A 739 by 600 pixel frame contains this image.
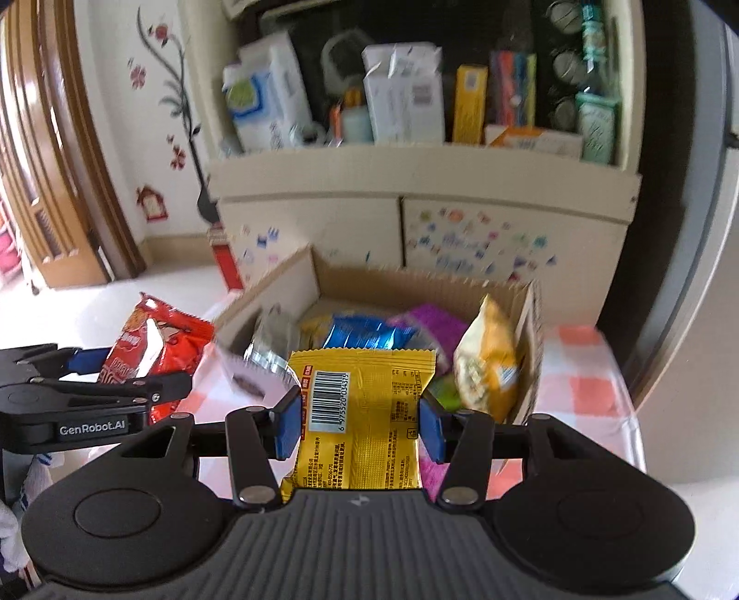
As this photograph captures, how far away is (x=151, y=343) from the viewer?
19.5cm

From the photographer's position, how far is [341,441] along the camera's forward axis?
0.12 metres

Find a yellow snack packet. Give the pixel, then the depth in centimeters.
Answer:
(365, 416), 12.8 centimeters

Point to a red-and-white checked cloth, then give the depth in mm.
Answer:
(587, 393), 298 mm

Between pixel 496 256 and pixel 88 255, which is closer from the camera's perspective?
pixel 496 256

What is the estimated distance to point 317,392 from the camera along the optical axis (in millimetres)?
133

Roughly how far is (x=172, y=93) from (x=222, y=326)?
3.264ft

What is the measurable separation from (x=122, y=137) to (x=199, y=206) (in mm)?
475

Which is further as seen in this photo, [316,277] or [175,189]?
[175,189]

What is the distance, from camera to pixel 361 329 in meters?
0.31

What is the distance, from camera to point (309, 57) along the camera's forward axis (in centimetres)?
36.1

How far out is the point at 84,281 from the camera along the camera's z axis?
1.28 metres

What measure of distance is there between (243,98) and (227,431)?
42.6cm

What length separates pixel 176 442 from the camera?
0.234ft

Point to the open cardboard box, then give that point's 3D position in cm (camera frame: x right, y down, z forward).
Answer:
[416, 282], at (6.7, -3.9, 40.1)

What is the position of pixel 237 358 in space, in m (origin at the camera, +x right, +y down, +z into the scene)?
(-0.112, 0.040, 0.300)

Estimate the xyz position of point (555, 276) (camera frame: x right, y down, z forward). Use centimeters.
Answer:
(23.0, -4.6, 35.6)

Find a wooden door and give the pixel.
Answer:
(51, 185)

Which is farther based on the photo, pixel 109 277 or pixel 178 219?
pixel 109 277

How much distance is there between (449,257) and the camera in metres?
0.39

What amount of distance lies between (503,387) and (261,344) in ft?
0.70
